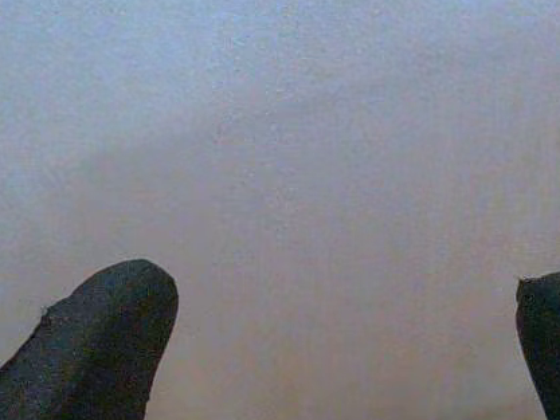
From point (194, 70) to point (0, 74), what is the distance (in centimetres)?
8.4

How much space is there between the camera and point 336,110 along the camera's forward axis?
0.999 ft

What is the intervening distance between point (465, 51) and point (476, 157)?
7.8 centimetres

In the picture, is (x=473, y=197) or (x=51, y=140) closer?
(x=51, y=140)

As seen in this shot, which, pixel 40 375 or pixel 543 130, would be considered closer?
pixel 40 375

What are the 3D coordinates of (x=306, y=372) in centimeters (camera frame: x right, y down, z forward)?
(2.3, 14.0, 46.4)

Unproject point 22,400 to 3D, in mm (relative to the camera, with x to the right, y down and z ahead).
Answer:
(-30, 22, 63)

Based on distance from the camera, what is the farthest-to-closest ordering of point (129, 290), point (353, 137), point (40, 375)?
point (353, 137)
point (129, 290)
point (40, 375)

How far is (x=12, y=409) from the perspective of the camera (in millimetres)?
62

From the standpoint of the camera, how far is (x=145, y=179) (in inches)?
11.88

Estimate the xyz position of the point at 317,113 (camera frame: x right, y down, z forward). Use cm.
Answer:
(2.0, -5.2, 30.3)

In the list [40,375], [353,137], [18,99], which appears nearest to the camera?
[40,375]

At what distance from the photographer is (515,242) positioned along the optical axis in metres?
0.41

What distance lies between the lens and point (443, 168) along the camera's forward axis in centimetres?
35.3

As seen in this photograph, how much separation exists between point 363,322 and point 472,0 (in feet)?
0.83

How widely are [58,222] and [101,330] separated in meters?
0.25

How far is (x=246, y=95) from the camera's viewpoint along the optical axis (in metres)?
0.29

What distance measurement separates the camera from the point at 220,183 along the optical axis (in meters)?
0.32

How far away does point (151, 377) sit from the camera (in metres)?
0.09

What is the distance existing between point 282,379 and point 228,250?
164mm

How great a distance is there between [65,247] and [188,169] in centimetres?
8.5

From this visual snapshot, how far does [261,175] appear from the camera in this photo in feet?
1.05

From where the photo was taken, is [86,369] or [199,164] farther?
[199,164]
